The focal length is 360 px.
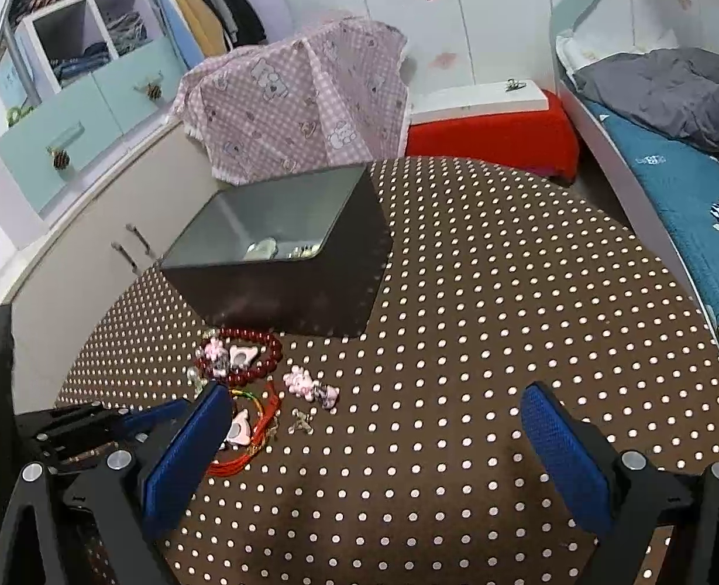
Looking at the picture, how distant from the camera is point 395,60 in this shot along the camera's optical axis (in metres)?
1.168

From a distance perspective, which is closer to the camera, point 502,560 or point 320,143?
point 502,560

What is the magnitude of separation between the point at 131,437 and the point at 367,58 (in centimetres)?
126.3

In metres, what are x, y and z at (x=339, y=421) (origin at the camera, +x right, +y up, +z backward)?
(-0.011, -0.069, -0.183)

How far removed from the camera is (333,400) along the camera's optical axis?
19.0cm

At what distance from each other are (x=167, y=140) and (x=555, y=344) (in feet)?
3.559

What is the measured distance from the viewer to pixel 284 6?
1.168 m

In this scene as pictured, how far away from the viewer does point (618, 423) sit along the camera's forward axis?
0.427 feet

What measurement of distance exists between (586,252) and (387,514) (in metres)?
0.197

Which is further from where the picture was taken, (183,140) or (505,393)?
(183,140)

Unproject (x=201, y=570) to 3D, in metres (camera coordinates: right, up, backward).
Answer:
(-0.087, -0.150, -0.138)

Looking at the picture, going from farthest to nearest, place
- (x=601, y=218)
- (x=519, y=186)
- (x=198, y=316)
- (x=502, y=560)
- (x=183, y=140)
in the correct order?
(x=183, y=140)
(x=198, y=316)
(x=519, y=186)
(x=601, y=218)
(x=502, y=560)

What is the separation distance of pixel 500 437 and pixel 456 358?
5.1cm

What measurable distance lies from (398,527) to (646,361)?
15.0cm

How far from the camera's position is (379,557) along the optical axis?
128mm

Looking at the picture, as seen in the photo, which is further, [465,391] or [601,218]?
[601,218]

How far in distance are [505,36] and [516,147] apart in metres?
0.530

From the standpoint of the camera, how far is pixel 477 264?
227mm

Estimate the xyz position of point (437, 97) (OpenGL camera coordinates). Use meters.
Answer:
(0.317, 0.810, -1.324)

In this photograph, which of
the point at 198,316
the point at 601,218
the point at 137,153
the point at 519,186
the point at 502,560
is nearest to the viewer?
the point at 502,560

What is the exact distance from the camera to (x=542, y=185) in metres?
0.255

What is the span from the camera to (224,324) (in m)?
0.260

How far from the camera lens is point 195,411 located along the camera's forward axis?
0.295 ft
